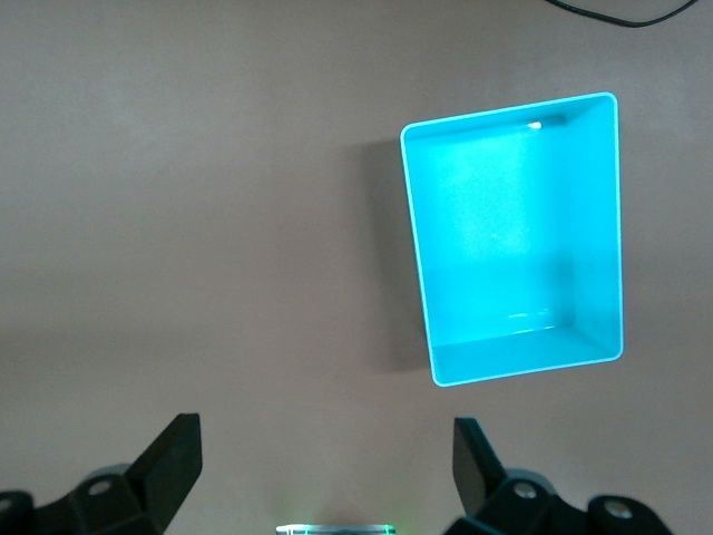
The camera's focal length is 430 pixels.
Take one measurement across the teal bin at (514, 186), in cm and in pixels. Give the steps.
Actual size ≈ 24.8 cm
Opposite edges: (416, 254), (620, 226)
Apparent size = √((620 - 416)² + (254 - 226)²) = 206 px
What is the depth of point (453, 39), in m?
0.551
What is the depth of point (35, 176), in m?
0.583
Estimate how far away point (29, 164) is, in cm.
58.0
